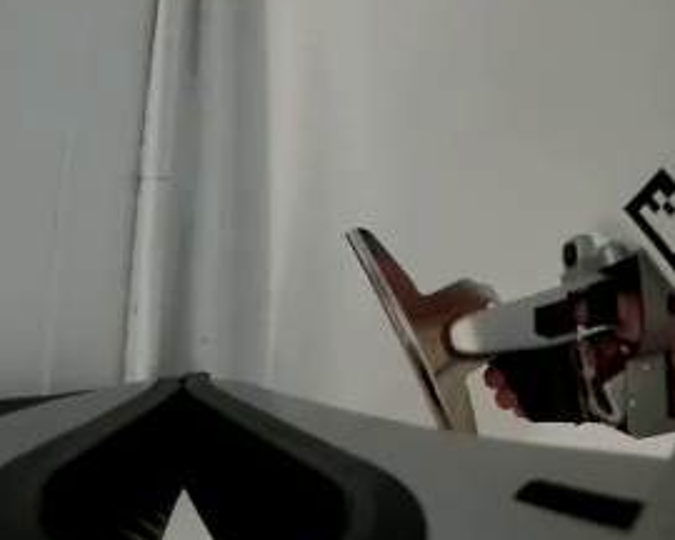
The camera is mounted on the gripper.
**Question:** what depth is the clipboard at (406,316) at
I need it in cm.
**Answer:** roughly 26.4 centimetres

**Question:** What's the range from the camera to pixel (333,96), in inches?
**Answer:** roughly 50.0 inches

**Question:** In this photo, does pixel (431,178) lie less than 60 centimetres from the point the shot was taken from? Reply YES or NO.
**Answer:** NO

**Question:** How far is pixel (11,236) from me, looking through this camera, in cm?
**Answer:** roughly 62.7 centimetres

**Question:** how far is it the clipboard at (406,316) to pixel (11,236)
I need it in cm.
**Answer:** roughly 84.5 centimetres

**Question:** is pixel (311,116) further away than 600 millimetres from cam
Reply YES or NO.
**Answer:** YES

